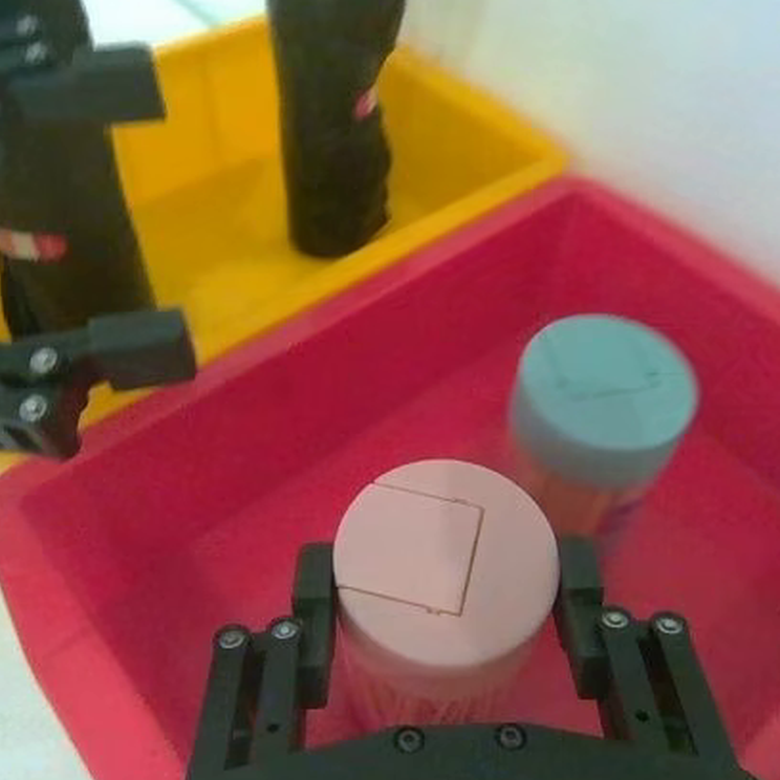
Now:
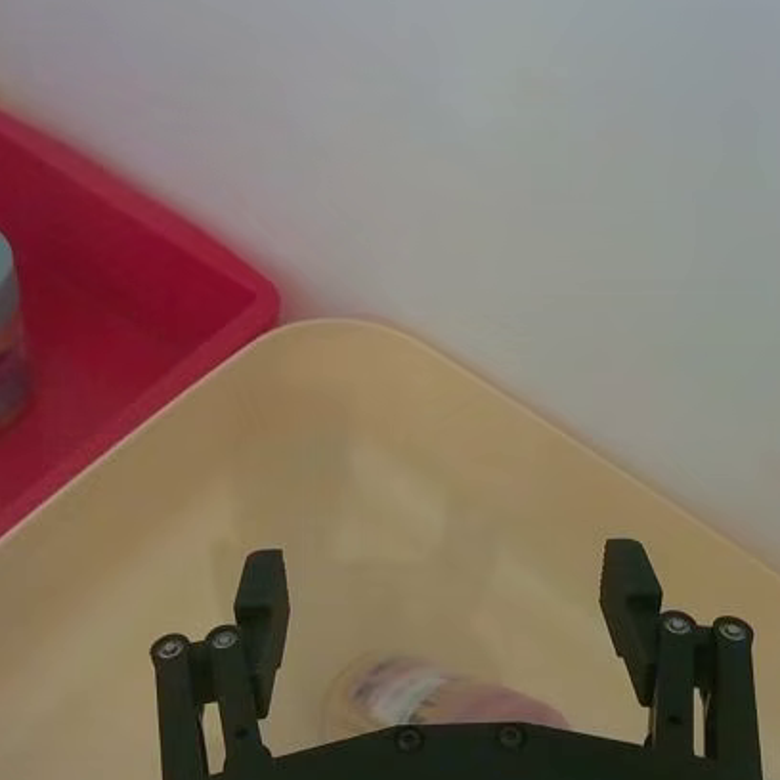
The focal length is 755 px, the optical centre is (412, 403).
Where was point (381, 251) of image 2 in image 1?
out of view
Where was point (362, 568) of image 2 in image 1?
out of view
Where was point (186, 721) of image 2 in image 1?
on the gripper
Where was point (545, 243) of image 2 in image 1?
out of view
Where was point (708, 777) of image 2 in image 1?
on the gripper
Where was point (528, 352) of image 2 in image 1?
out of view
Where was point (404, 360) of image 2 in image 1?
out of view
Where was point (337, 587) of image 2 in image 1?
out of view
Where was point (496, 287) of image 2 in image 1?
out of view
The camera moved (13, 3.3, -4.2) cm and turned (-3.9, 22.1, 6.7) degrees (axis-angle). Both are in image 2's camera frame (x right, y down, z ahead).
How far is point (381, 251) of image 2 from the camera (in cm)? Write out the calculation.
In image 1: out of view, so can't triangulate
Depth ≈ 30.9 cm
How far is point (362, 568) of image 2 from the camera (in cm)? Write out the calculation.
In image 1: out of view, so can't triangulate
Depth ≈ 30.3 cm
